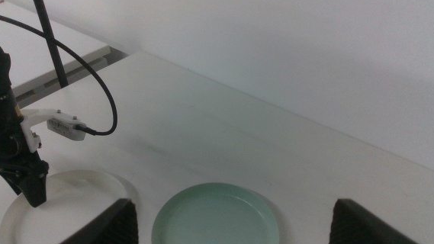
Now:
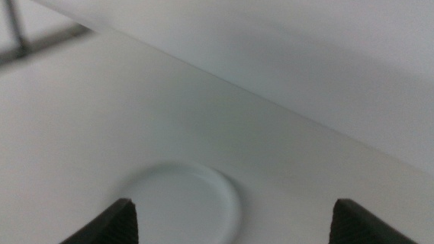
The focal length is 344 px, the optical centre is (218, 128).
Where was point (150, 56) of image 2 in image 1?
[182, 74]
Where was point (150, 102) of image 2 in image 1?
[186, 119]
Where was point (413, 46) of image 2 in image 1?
out of view
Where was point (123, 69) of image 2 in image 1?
[158, 88]
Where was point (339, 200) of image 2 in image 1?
on the gripper
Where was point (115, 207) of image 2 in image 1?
on the gripper
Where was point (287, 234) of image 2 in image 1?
out of view
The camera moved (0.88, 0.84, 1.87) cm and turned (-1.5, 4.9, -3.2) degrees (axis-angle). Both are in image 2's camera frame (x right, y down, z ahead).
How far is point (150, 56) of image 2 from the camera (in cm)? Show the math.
Same point in image 1: (182, 74)
Lens distortion: small
Corrected for the turn = (182, 74) rotated by (1.5, -4.9, 3.2) degrees = (155, 61)
Disparity in x = 155 - 150 = 5 px, too small to triangulate
Estimated depth: about 80.3 cm
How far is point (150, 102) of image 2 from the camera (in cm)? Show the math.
Same point in image 1: (186, 119)
Lens distortion: small
Corrected for the turn = (186, 119) rotated by (1.5, -4.9, 3.2) degrees = (157, 107)
Disparity in x = 157 - 150 = 7 px, too small to triangulate
Estimated depth: about 68.2 cm
